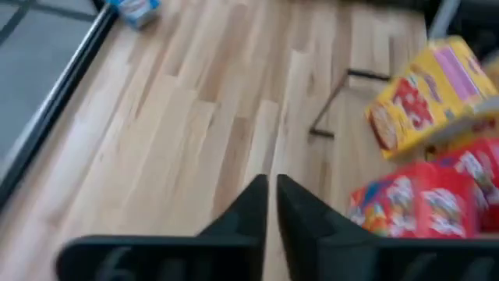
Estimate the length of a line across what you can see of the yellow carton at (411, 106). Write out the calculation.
Real size ~ 12.5 cm
Opposite edges: (373, 128), (480, 68)
Apparent size = sqrt((480 - 373)**2 + (128 - 68)**2) = 123 px
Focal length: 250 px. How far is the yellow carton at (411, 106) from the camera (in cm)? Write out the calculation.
Depth = focal length * real size / apparent size = 250 * 12.5 / 123 = 25.4 cm
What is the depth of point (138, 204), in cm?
42.3
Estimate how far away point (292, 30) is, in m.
0.597
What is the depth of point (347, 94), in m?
0.537
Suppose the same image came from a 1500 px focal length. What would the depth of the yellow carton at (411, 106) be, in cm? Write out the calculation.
Depth = focal length * real size / apparent size = 1500 * 12.5 / 123 = 152.4 cm
